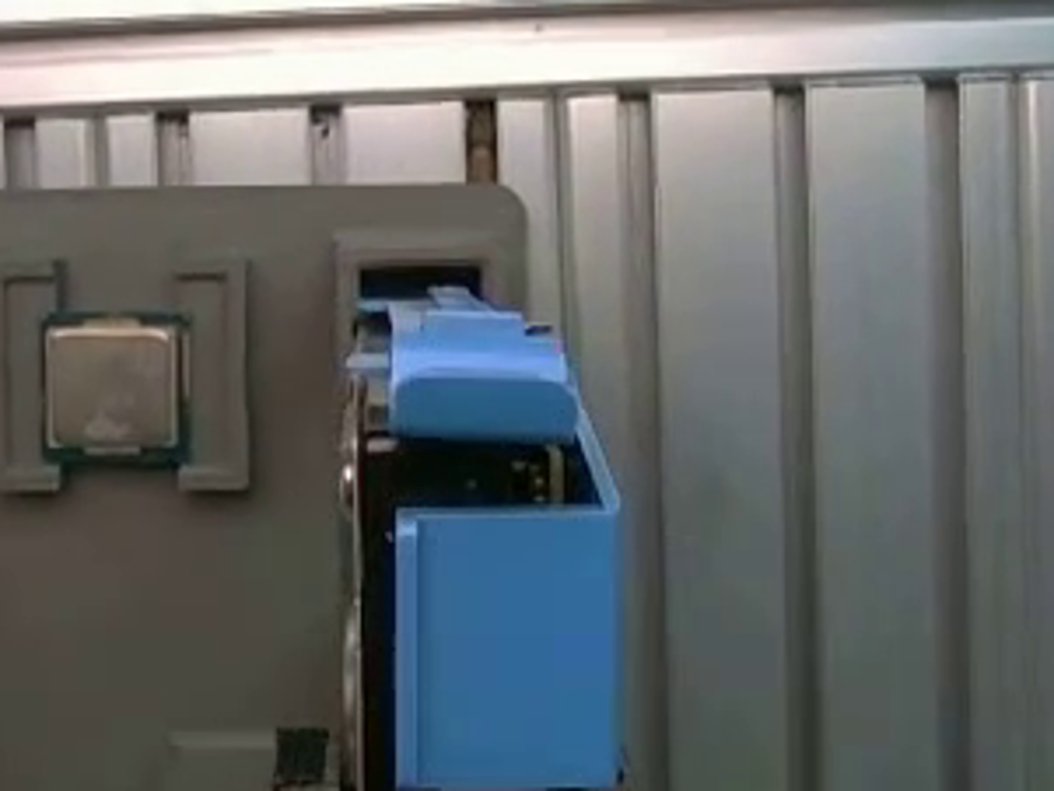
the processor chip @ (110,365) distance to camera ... 34 cm
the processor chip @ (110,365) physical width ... 3 cm
